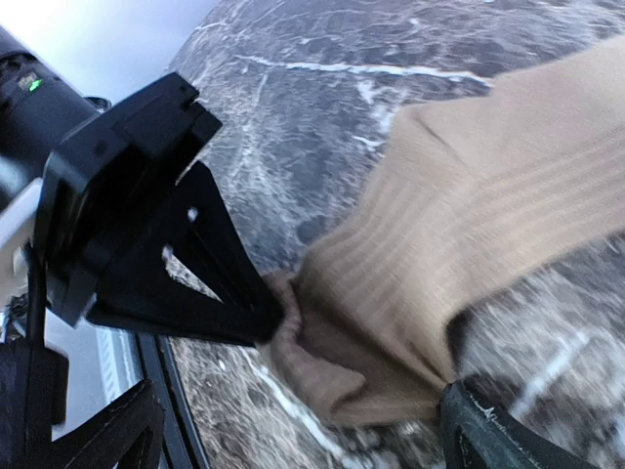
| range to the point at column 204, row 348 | 18.5 centimeters. |
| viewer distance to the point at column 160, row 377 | 20.5 centimeters. |
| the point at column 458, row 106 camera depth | 12.8 centimeters. |
